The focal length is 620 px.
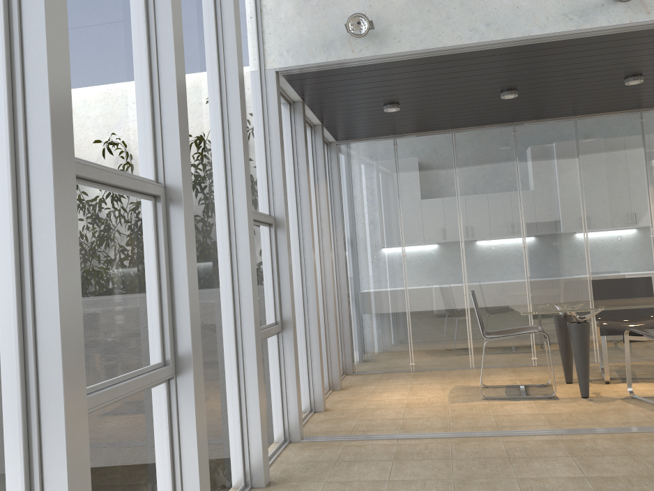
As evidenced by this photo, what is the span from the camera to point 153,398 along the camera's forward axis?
2514 mm

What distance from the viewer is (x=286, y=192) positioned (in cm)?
456

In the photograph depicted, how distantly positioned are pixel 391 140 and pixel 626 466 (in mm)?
4515

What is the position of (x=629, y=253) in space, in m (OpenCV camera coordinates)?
(3.26, 0.09, 6.62)

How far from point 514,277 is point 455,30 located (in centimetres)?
334

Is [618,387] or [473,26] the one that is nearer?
[473,26]

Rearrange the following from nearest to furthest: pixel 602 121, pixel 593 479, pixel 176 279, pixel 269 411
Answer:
pixel 176 279 → pixel 593 479 → pixel 269 411 → pixel 602 121

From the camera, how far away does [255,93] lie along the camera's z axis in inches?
172

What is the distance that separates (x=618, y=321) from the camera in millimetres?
6025

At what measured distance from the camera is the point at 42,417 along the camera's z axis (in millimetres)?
1752

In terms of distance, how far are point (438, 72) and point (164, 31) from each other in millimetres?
2718

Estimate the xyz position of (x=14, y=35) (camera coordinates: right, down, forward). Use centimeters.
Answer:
(-90, -61, 180)

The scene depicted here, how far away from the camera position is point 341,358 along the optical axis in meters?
7.11

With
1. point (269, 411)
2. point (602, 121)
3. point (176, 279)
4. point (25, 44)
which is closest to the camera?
point (25, 44)

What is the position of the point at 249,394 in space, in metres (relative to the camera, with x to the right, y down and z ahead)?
(-0.44, 0.85, 3.53)

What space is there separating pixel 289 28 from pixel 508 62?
1692mm

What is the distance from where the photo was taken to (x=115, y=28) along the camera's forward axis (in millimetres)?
2432

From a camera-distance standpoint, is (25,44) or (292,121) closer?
(25,44)

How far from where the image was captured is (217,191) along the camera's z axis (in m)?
3.44

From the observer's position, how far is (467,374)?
6546 mm

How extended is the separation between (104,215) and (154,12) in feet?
3.37

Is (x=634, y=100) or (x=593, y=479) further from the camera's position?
(x=634, y=100)

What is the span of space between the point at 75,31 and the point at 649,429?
4.04m
